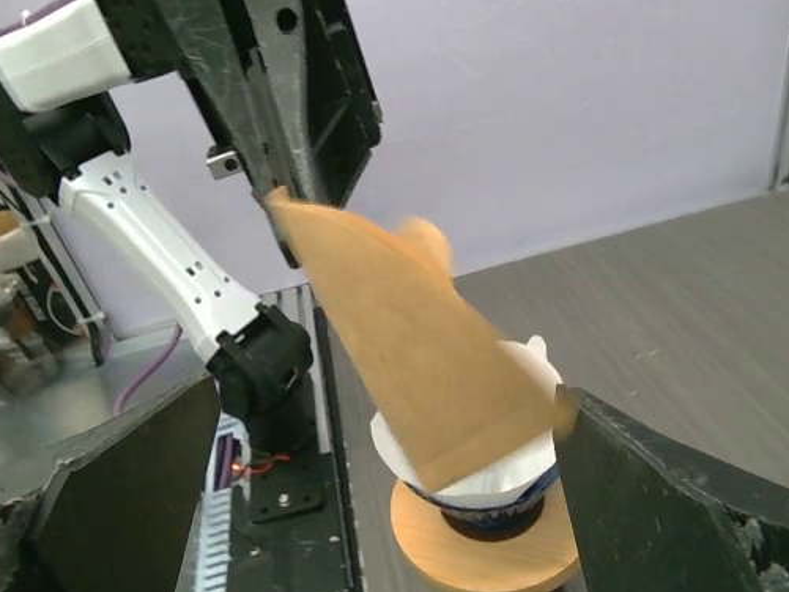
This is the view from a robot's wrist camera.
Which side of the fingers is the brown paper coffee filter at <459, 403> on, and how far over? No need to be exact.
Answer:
right 0.02 meters
